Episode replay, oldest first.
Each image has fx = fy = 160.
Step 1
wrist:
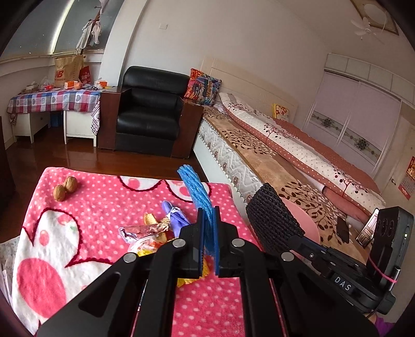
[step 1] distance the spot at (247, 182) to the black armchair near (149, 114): 105 cm
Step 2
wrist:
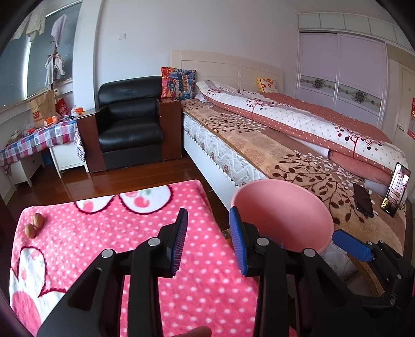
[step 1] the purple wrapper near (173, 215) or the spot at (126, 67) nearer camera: the purple wrapper near (173, 215)
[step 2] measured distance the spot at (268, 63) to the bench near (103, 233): 269 cm
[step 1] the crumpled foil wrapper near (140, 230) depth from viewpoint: 23 cm
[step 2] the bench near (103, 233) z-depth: 24 cm
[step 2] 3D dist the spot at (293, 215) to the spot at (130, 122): 146 cm
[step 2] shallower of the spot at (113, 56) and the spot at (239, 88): the spot at (113, 56)
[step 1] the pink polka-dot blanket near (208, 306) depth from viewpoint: 18 cm
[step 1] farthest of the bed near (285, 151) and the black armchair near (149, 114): the black armchair
